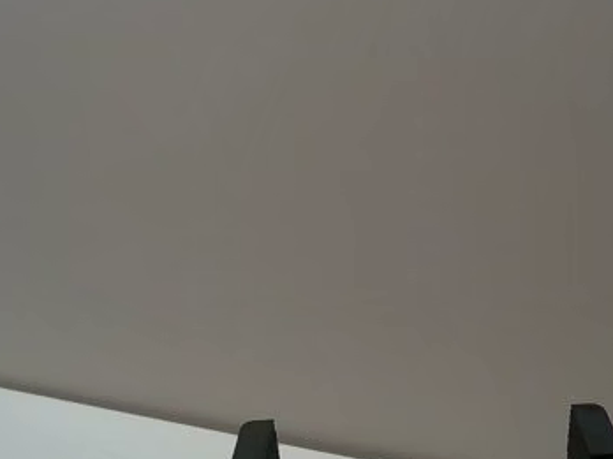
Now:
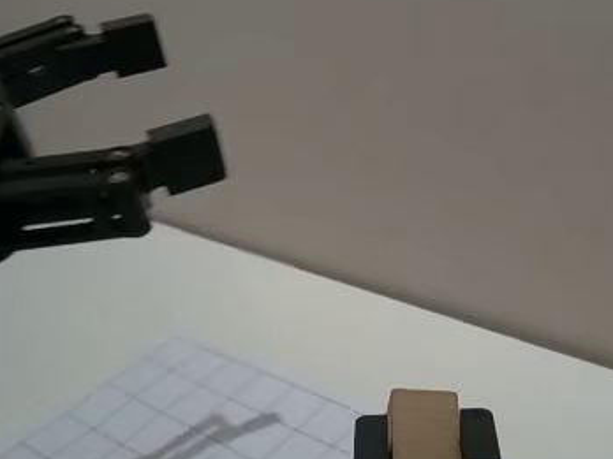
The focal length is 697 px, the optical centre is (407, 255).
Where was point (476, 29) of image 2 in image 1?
[169, 176]
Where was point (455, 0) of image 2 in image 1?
[149, 153]
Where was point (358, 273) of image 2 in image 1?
[77, 389]
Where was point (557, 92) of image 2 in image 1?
[238, 228]
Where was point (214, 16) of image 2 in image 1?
out of view
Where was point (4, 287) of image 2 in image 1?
out of view
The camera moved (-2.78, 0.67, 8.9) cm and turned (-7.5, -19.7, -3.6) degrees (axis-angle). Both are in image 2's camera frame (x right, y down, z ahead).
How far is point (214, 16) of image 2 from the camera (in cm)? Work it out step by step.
Match in image 1: out of view, so can't triangulate
Depth by eye ≈ 48.8 cm
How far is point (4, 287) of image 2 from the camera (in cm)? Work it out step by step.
Match in image 1: out of view, so can't triangulate
Depth by eye ≈ 53.5 cm
